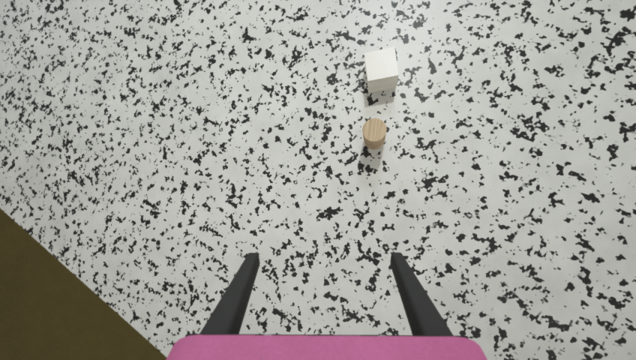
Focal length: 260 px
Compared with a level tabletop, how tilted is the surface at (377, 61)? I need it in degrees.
Approx. 0°
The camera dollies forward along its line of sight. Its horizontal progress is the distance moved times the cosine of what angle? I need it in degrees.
Approx. 77°
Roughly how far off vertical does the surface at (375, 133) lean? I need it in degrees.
Approx. 90°
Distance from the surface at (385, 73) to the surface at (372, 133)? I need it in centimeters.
Approx. 7.3cm
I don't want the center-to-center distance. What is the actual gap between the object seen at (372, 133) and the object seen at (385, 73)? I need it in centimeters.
Approx. 4.8cm
